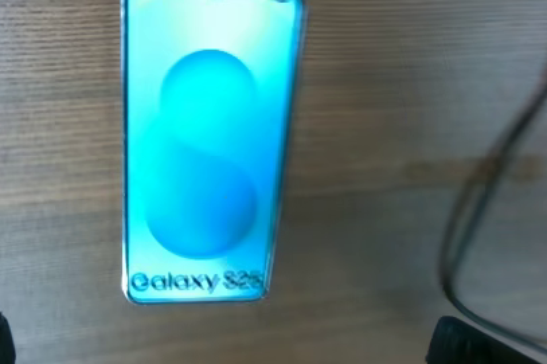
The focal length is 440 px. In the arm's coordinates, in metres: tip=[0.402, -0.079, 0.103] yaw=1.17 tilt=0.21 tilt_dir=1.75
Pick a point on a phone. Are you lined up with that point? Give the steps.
Phone: at (210, 30)
Going straight down, the gripper lands at: (185, 183)
Error right in the picture ~ 0.010 m
Error up in the picture ~ 0.063 m
Picture right, in the arm's axes = (cos(yaw), sin(yaw)) = (cos(1.17), sin(1.17)) = (0.390, 0.921)
Picture up, in the arm's axes = (-sin(yaw), cos(yaw)) = (-0.921, 0.390)
Move = error right * picture right + error up * picture up = 0.010 * (0.390, 0.921) + 0.063 * (-0.921, 0.390) = (-0.054, 0.034) m
New position = tip + move = (0.402, -0.079) + (-0.054, 0.034) = (0.348, -0.045) m
Length of the move = sqrt((-0.054)**2 + 0.034**2) = 0.064 m
Lined up (within 0.02 m)? 0.064 >= 0.02, so no
